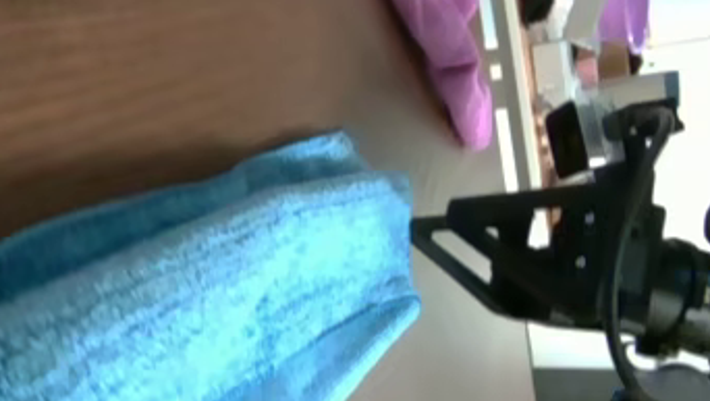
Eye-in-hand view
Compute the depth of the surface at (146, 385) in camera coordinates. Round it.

About 17 cm

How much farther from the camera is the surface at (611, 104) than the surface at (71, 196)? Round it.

About 20 cm

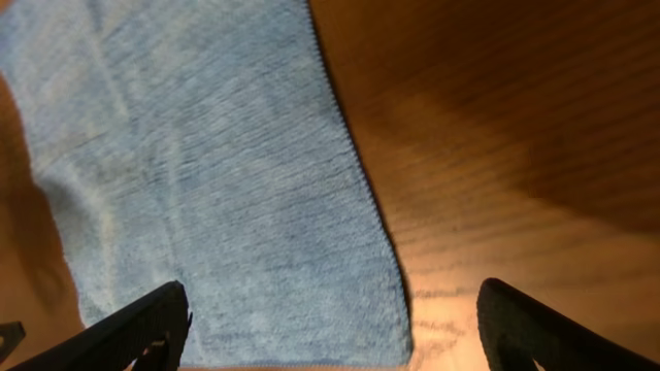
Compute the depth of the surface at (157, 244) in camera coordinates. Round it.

About 23 cm

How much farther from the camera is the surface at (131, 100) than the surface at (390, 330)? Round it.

About 6 cm

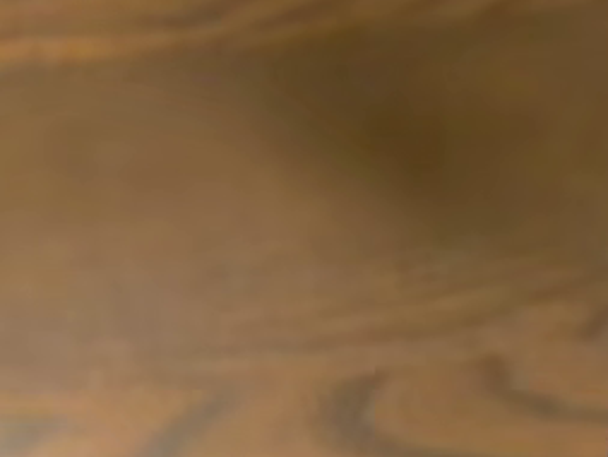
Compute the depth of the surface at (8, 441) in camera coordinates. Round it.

About 35 cm

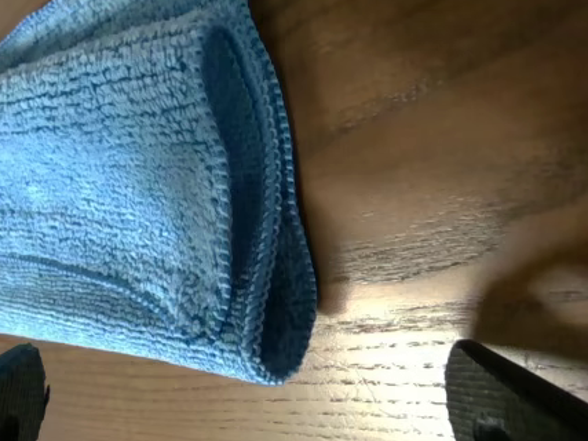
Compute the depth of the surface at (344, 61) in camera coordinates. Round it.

About 10 cm

